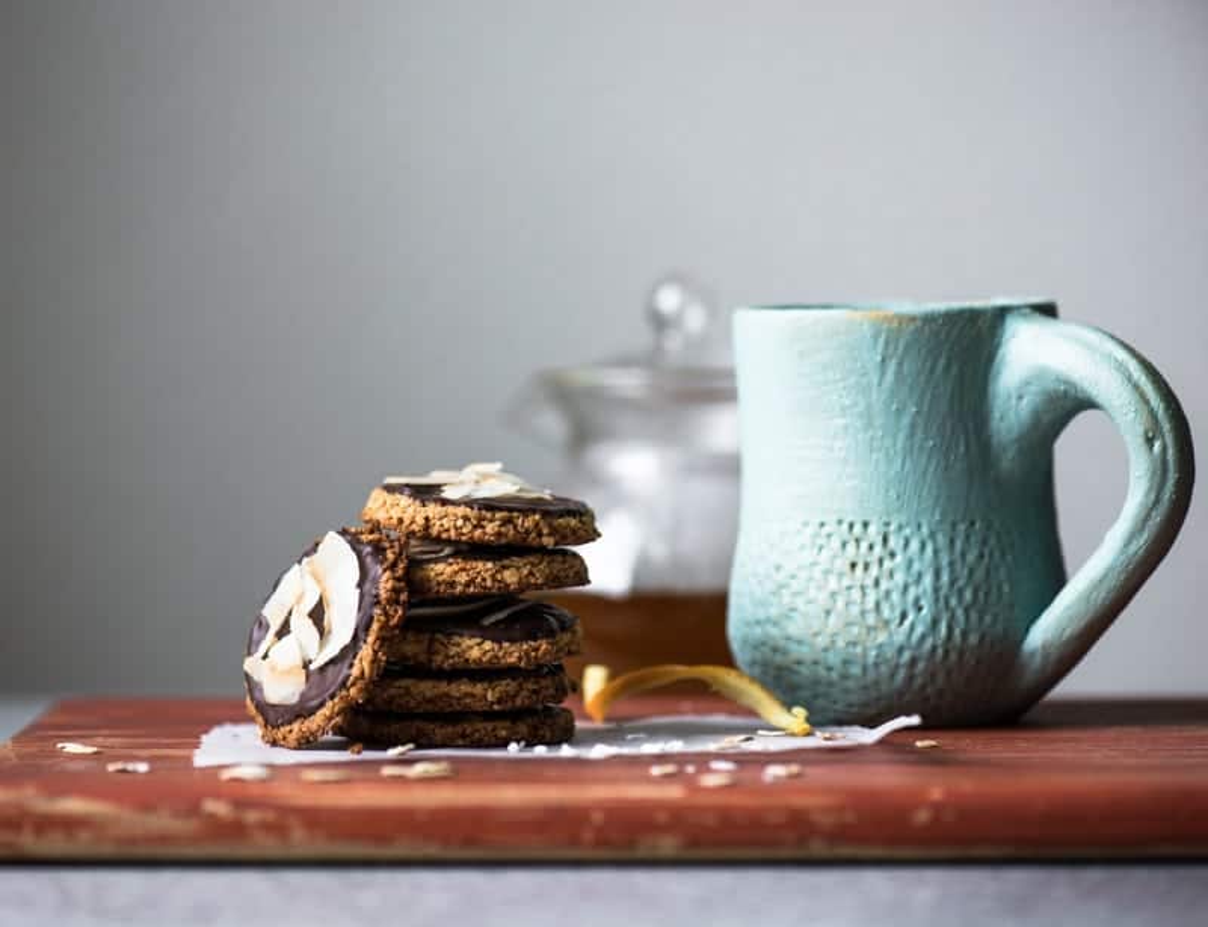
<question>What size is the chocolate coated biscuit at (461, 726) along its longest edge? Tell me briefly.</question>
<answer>Maybe 5.6 cm.</answer>
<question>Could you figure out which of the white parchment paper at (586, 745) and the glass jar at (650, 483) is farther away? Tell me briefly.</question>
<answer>The glass jar is the more distant one.</answer>
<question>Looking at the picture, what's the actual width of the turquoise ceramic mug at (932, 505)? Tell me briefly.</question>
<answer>That'd be about 11.7 cm.</answer>
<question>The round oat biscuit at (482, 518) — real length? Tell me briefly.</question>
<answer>It comes to about 5.6 cm.</answer>
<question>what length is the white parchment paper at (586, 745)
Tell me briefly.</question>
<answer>That's around 17.9 cm.</answer>
